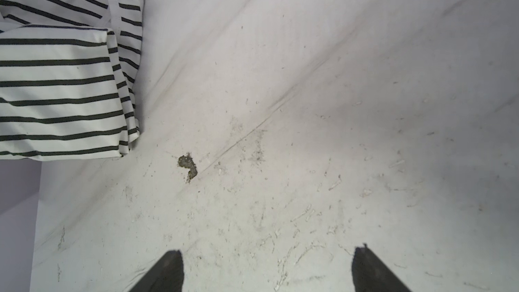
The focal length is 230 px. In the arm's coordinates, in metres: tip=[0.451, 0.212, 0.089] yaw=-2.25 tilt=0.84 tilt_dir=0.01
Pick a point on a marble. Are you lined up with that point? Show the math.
Marble: pixel (369, 76)
Spot straight below the gripper: (328, 229)
Offset right in the image ≈ 0.030 m
Offset up in the image ≈ 0.091 m
Image right, in the arm's axes = (cos(yaw), sin(yaw)) = (cos(-2.25), sin(-2.25)) = (-0.628, -0.778)
Image up, in the arm's axes = (-sin(yaw), cos(yaw)) = (0.778, -0.628)
Move = offset right * image right + offset up * image up = 0.030 * (-0.628, -0.778) + 0.091 * (0.778, -0.628) = (0.052, -0.080) m
New position = tip + move = (0.451, 0.212) + (0.052, -0.080) = (0.503, 0.132) m
Distance to move = sqrt(0.052^2 + (-0.080)^2) = 0.095 m
Lined up (within 0.02 m)? 0.095 >= 0.02, so no
